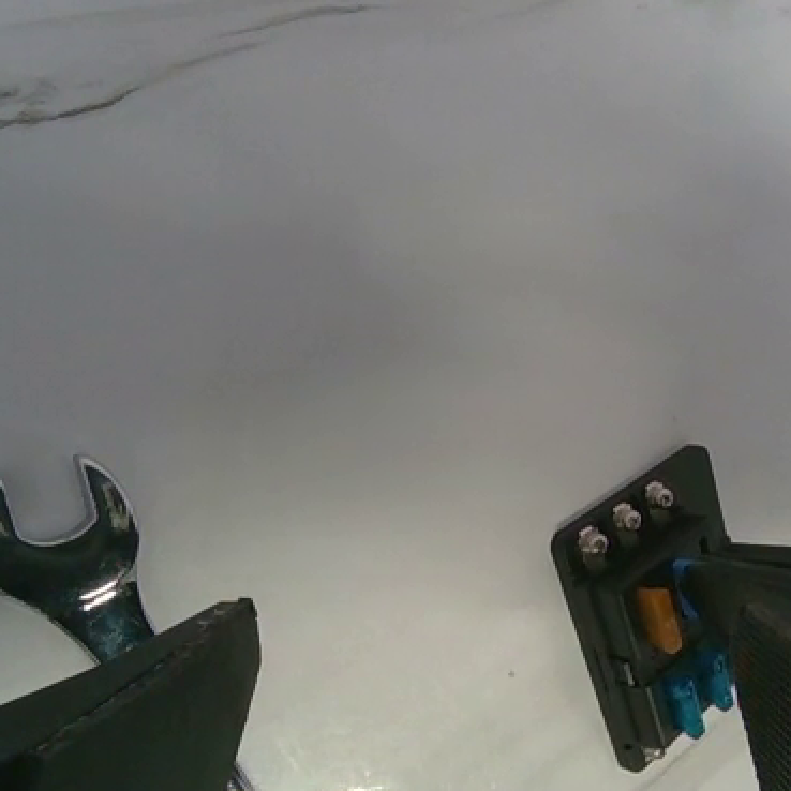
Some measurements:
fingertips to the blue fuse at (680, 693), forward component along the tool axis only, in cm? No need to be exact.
3
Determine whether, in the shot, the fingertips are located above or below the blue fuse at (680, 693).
Above.
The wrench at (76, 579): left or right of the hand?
left
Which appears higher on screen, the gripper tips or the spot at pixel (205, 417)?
The spot at pixel (205, 417).
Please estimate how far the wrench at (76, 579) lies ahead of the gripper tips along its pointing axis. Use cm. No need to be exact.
1
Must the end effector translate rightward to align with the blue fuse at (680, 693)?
Yes.
